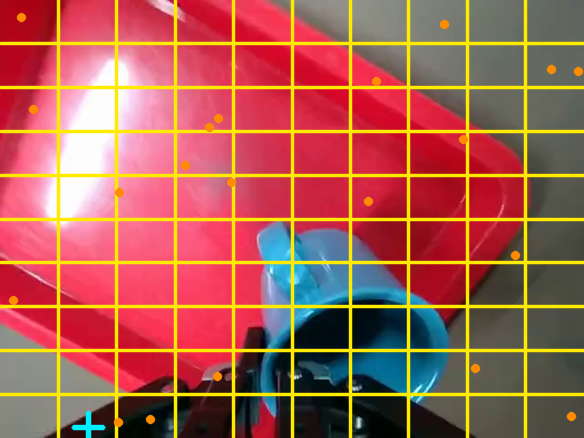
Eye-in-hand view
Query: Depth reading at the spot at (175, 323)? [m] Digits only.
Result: 0.264
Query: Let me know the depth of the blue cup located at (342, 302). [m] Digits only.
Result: 0.126
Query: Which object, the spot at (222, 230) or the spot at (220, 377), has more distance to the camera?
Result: spot at (222, 230)
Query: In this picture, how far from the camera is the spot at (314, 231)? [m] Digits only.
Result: 0.184
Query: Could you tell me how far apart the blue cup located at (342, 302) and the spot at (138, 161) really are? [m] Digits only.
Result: 0.180
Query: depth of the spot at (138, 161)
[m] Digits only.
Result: 0.238
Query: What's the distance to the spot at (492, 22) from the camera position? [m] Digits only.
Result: 0.199
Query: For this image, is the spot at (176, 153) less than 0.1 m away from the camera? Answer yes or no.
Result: no
